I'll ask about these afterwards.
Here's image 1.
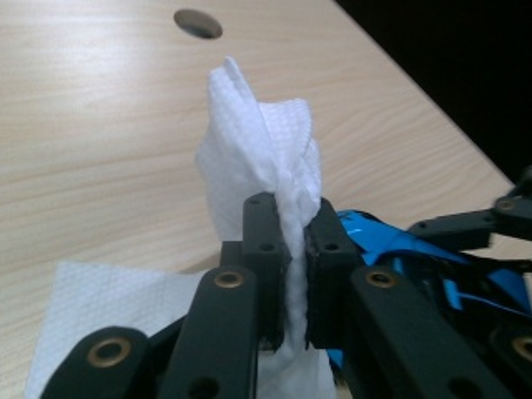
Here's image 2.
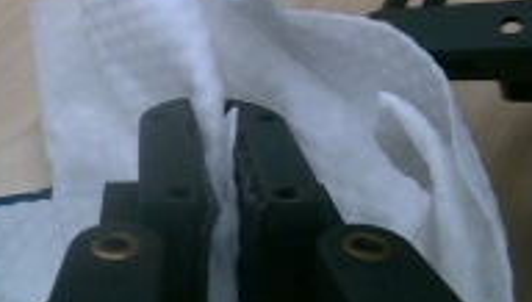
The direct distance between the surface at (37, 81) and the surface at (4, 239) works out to 3 inches.
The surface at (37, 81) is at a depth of 6 inches.
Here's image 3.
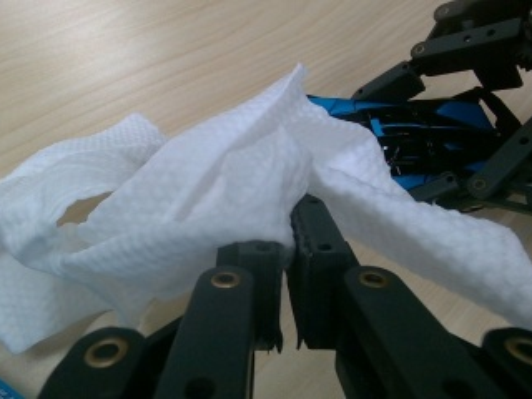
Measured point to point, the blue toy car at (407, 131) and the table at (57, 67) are 8 inches apart.
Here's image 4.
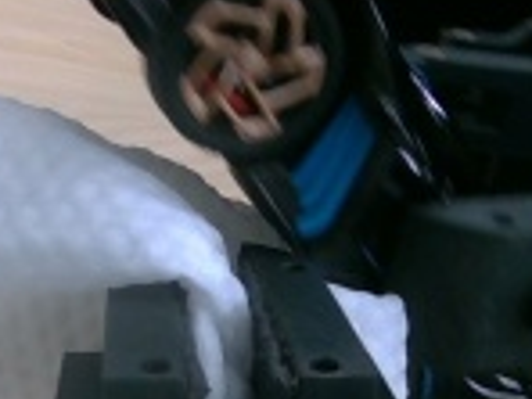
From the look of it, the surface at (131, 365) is 3 inches from the camera.
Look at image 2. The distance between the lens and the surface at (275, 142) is 4 inches.
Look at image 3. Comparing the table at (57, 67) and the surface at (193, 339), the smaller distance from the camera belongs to the surface at (193, 339).
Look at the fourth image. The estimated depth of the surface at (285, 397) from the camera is 3 inches.
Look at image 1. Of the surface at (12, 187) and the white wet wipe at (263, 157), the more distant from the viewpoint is the surface at (12, 187).
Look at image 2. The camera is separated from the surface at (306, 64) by 4 inches.
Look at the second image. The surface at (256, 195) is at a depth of 3 inches.
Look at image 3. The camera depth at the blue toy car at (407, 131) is 7 inches.
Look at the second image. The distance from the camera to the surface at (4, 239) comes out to 4 inches.
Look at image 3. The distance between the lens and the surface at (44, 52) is 9 inches.
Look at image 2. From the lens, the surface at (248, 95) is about 4 inches away.
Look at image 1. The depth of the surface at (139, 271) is 8 inches.
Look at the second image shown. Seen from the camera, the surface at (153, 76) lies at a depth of 4 inches.
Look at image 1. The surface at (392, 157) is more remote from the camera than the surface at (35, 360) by 8 inches.
